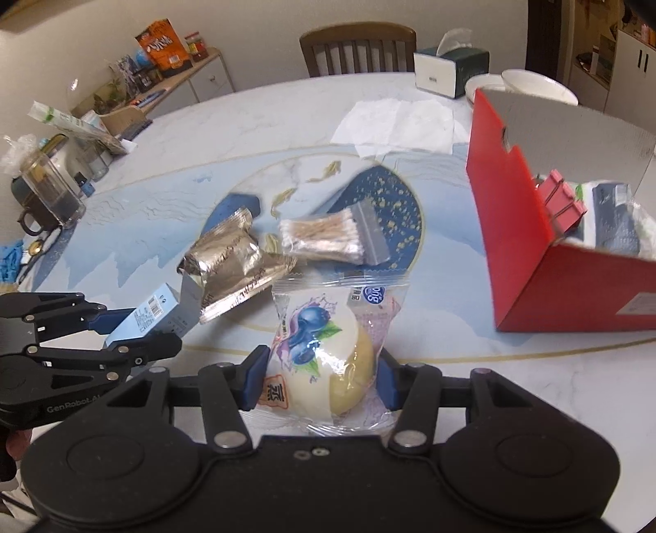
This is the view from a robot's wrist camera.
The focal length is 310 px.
<question>Which is nearer to the camera, would you say: the point at (450,231) or the point at (361,199)?</question>
<answer>The point at (450,231)</answer>
<question>The point at (218,277) vs the point at (294,101), which is nearer the lens?</question>
<answer>The point at (218,277)</answer>
<question>How far from the camera would you say the point at (109,181) is?</question>
<answer>51.5 cm</answer>
<question>Estimate the camera's range to the point at (69,376).</question>
<answer>11.4 cm</answer>
<question>distance from the point at (370,419) to the point at (218,277)?</question>
<answer>17.0 cm</answer>
